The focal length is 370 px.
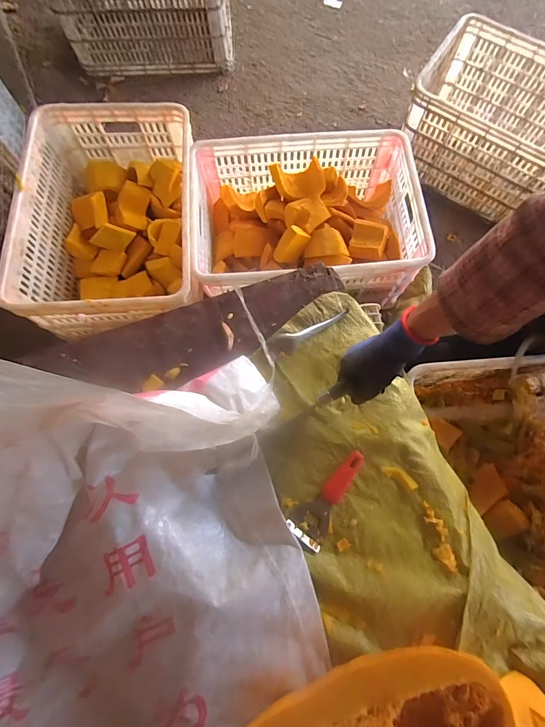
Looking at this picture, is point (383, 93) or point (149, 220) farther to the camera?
point (383, 93)

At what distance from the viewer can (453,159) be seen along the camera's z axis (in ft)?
3.21

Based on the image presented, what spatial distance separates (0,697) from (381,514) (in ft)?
1.79

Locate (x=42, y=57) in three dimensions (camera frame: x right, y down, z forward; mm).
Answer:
(-822, -1102, 1266)

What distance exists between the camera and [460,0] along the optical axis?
1325 mm

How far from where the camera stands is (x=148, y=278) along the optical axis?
984 millimetres

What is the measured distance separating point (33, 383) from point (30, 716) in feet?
1.54

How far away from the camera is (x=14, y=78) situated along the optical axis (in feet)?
3.97

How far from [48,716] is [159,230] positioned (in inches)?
35.94

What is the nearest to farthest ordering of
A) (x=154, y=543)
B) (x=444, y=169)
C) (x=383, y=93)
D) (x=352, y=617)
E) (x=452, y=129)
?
(x=154, y=543)
(x=352, y=617)
(x=452, y=129)
(x=444, y=169)
(x=383, y=93)

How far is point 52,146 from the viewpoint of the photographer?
91.8 cm

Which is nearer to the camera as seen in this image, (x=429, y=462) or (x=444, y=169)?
(x=429, y=462)

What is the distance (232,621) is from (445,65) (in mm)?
1512

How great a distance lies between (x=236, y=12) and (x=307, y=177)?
1016 millimetres

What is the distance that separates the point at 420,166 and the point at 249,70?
0.75 m

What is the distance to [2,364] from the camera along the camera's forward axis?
35.2cm

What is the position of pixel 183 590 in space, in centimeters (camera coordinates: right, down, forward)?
(-10.8, 27.9, 51.0)

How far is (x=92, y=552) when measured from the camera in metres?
0.53

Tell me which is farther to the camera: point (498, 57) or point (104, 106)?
point (498, 57)

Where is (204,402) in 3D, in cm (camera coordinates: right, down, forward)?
(-10.0, 5.3, 57.6)

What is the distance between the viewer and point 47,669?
0.55 m

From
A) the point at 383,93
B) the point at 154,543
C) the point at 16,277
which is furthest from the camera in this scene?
the point at 383,93

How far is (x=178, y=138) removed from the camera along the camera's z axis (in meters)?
0.96
